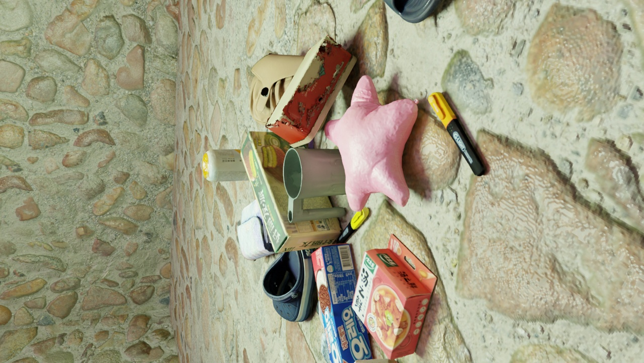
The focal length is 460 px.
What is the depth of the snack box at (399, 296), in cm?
64.1
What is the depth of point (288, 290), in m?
0.877
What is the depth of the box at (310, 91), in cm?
74.2
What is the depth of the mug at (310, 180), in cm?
77.2
